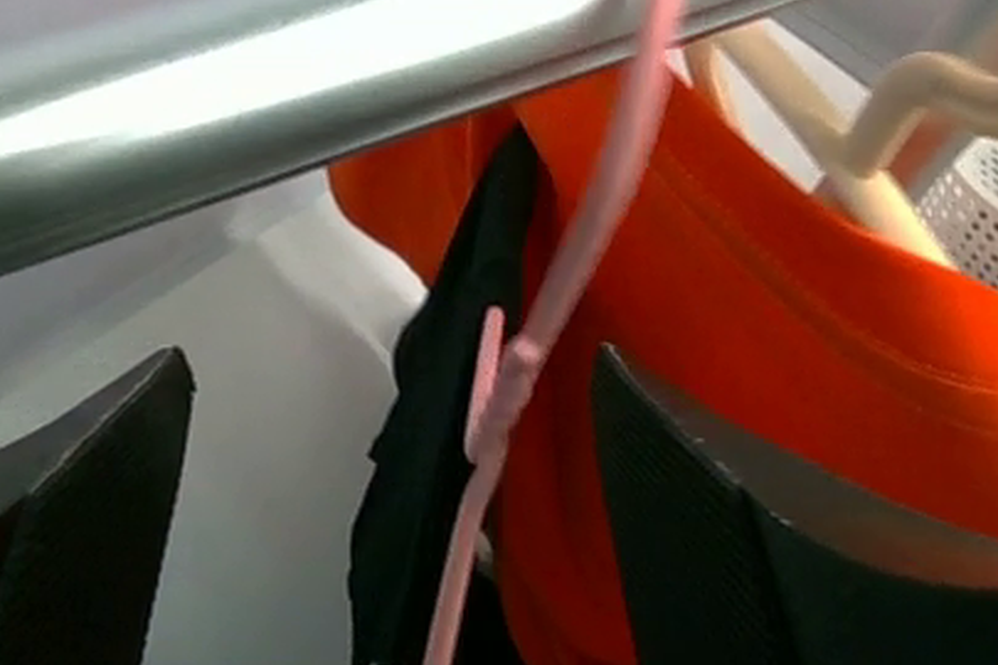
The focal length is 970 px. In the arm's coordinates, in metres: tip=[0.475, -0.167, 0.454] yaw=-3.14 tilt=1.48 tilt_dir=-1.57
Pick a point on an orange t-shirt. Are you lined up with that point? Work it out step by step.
Orange t-shirt: pixel (868, 358)
Going straight down, the gripper lands at: (385, 368)
Gap right in the picture: about 0.094 m
Gap up in the picture: about 0.019 m
Picture right, in the arm's axes = (cos(yaw), sin(yaw)) = (cos(-3.14), sin(-3.14)) = (-1.000, -0.002)
Picture up, in the arm's axes = (-sin(yaw), cos(yaw)) = (0.002, -1.000)
Move = gap right * picture right + gap up * picture up = 0.094 * (-1.000, -0.002) + 0.019 * (0.002, -1.000) = (-0.094, -0.019) m
Target = tip + move = (0.475, -0.167) + (-0.094, -0.019) = (0.381, -0.186) m
Length of the move = sqrt((-0.094)^2 + (-0.019)^2) = 0.096 m
Lined up (within 0.02 m)? 0.096 >= 0.02, so no
